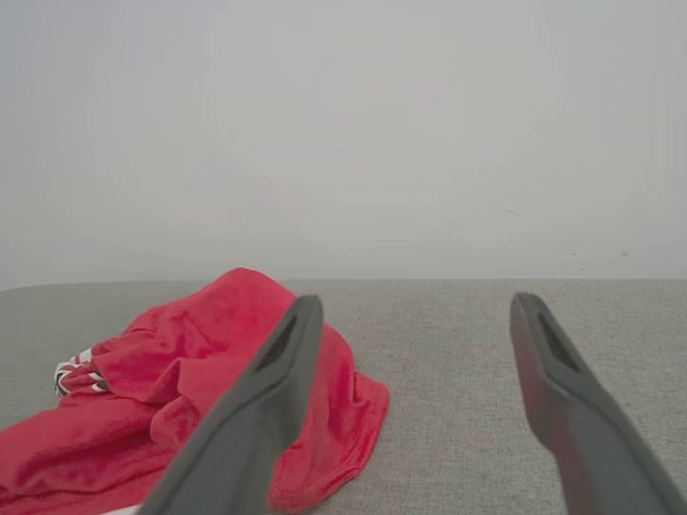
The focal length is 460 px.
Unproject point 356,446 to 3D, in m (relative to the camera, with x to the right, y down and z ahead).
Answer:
(0.009, 0.115, 0.292)

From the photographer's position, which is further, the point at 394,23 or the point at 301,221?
the point at 301,221

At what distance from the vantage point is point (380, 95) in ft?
1.894

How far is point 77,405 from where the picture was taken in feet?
0.897

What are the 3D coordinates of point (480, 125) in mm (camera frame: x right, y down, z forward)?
(171, -167, 560)

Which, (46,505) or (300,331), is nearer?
(300,331)

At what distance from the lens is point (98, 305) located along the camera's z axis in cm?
56.1

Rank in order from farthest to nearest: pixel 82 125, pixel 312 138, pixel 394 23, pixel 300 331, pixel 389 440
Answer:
pixel 82 125 → pixel 312 138 → pixel 394 23 → pixel 389 440 → pixel 300 331

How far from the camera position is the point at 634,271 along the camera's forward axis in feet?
1.921

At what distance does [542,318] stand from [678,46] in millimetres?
560

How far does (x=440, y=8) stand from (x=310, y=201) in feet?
1.005

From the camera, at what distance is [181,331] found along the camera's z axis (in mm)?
298

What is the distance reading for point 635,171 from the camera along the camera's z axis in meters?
0.532

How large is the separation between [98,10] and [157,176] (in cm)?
22.9

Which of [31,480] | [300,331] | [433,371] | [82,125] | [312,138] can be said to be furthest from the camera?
[82,125]

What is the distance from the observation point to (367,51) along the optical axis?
557mm

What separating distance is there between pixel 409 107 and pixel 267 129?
0.644 feet

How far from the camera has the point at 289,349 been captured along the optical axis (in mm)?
98

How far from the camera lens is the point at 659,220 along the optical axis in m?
0.549

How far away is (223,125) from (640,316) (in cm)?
55.4

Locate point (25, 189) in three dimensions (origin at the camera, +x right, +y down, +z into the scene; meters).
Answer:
(-0.505, -0.110, 0.796)

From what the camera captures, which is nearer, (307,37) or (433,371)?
(433,371)

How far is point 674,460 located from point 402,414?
6.44 inches
